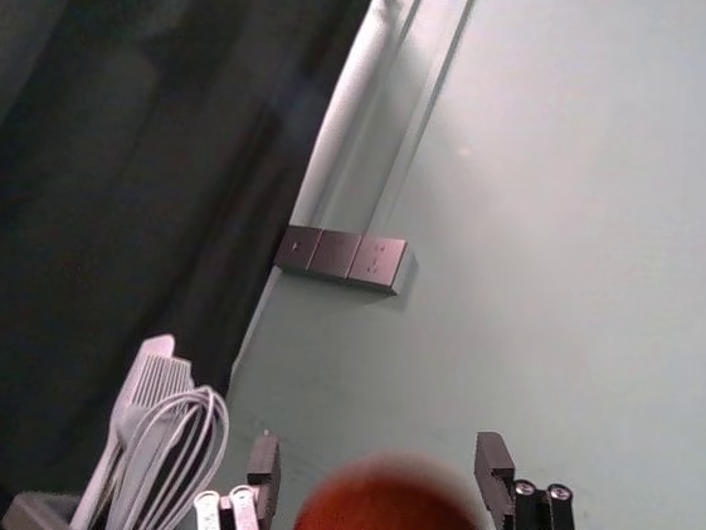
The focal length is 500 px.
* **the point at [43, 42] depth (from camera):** 69.4cm
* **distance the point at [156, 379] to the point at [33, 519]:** 8.2cm
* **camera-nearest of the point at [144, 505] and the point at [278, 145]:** The point at [144, 505]
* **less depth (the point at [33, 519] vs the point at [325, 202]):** The point at [33, 519]
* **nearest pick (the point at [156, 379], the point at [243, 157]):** The point at [156, 379]
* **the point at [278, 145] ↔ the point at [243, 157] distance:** 9.2cm
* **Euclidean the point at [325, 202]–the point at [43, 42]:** 53.5cm
